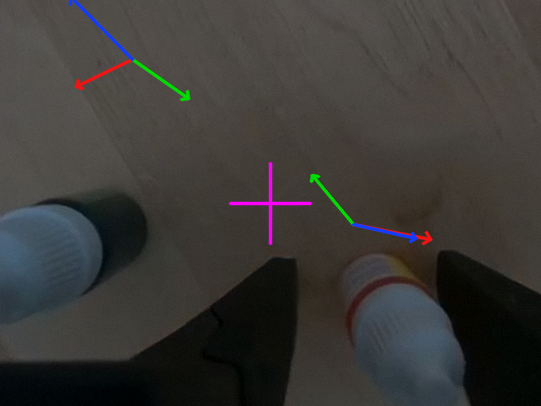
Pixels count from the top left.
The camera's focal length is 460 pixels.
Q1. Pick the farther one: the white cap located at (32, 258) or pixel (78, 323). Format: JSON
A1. {"estimate": "pixel (78, 323)"}

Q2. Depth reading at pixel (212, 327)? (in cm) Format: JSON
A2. {"estimate_cm": 6.9}

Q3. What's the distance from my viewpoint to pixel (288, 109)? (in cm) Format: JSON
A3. {"estimate_cm": 10.4}

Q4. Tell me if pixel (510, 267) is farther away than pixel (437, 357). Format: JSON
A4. {"estimate": true}

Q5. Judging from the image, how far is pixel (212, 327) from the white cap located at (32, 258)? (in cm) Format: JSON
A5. {"estimate_cm": 3.0}

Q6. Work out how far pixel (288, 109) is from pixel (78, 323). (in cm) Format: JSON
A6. {"estimate_cm": 6.9}

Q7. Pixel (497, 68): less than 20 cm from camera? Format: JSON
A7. {"estimate": true}

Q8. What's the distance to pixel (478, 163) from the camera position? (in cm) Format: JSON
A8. {"estimate_cm": 10.4}

